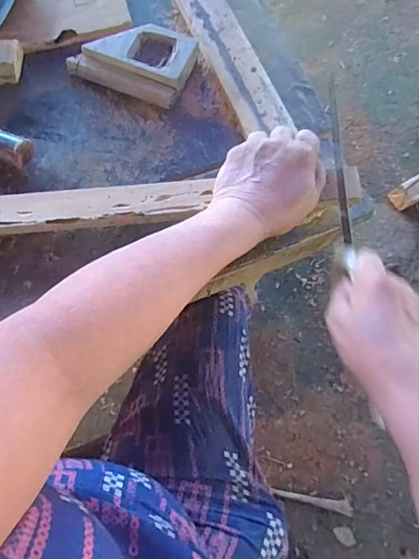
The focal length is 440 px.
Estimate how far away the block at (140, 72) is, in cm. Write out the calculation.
Edge pixels: (82, 45), (186, 83)
Actual span ≈ 11.9 cm
Apparent span = sqrt((186 - 82)^2 + (83 - 45)^2) = 111 px
Distance = focal length * actual span / apparent span = 440 * 11.9 / 111 = 47.2 cm
